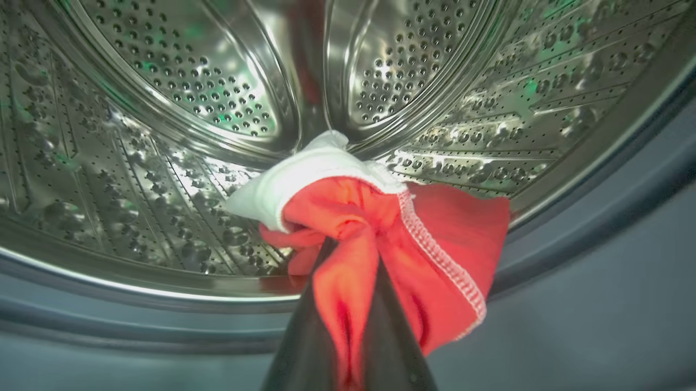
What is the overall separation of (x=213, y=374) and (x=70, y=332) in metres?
0.075

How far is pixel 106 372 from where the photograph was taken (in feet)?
0.392

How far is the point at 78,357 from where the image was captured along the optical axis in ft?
0.390

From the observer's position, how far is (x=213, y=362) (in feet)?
0.453

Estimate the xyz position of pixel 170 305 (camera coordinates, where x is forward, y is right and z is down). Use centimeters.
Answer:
(15.3, -10.5, 5.7)

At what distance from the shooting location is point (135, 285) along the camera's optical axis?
0.155m

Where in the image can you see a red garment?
(440, 228)

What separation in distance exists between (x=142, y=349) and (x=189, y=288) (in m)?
0.039

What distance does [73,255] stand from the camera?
5.98 inches

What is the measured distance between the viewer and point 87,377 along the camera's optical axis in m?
0.114

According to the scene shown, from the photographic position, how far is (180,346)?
0.140m

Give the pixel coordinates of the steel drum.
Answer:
[163,108]

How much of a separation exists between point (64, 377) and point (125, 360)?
0.024 metres

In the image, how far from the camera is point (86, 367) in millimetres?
118

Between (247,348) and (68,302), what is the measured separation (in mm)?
98

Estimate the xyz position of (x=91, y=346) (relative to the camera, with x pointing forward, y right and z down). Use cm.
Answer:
(12.5, -12.9, 6.9)
